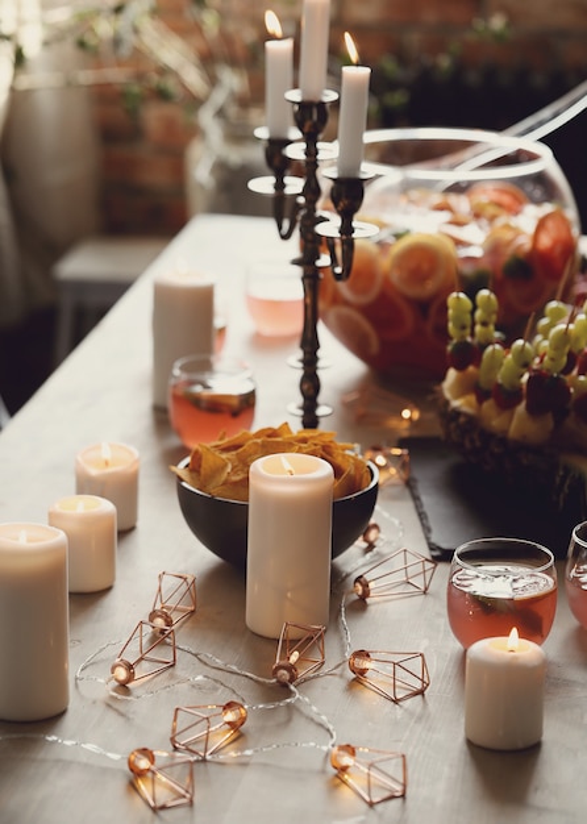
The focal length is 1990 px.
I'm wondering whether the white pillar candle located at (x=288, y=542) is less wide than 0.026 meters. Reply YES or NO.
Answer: NO
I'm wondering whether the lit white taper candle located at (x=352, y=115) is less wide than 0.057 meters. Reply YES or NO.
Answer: YES
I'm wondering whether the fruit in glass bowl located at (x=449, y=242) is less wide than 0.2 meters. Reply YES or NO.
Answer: NO
